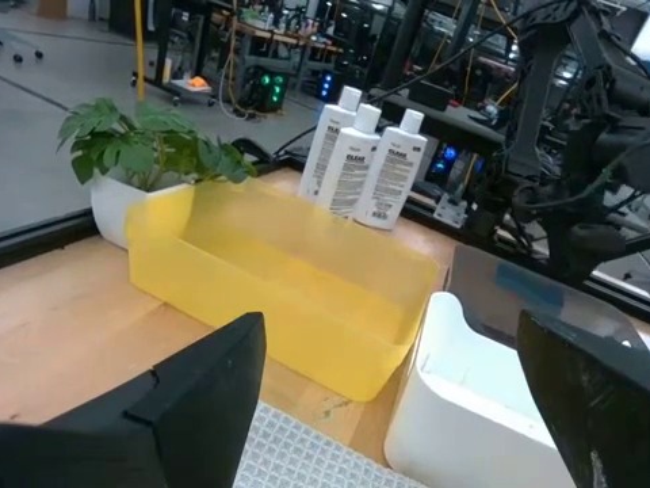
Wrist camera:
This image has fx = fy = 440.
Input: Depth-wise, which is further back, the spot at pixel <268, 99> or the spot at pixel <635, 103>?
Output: the spot at pixel <268, 99>
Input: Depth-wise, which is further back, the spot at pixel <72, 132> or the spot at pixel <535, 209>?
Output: the spot at pixel <535, 209>
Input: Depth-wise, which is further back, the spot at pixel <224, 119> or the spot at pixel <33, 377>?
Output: the spot at pixel <224, 119>
